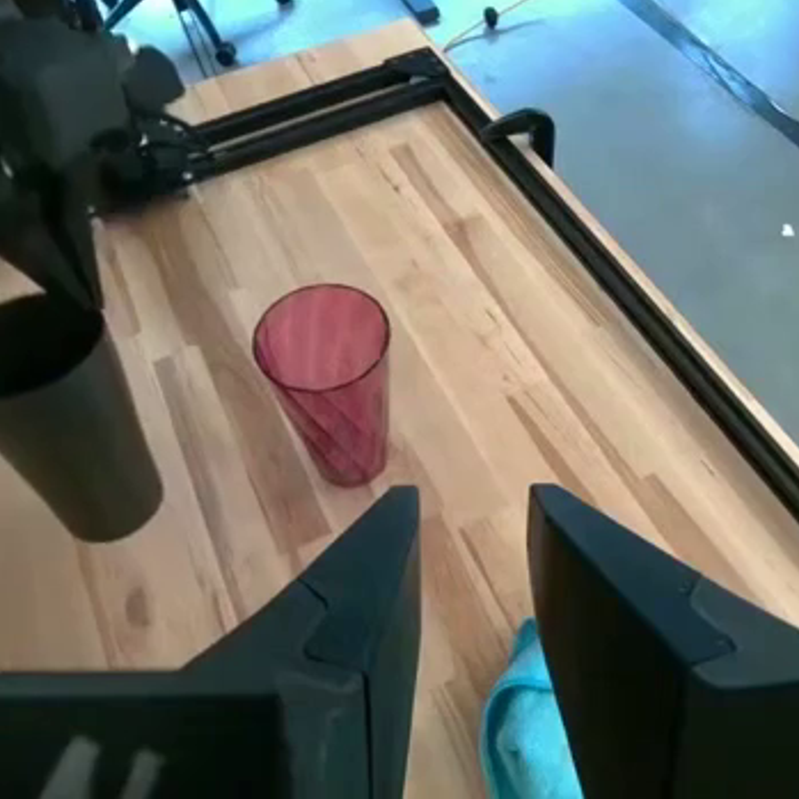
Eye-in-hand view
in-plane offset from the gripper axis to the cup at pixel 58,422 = 0.18 m to the left, 0.08 m down
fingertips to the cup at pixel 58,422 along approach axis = 0.23 m
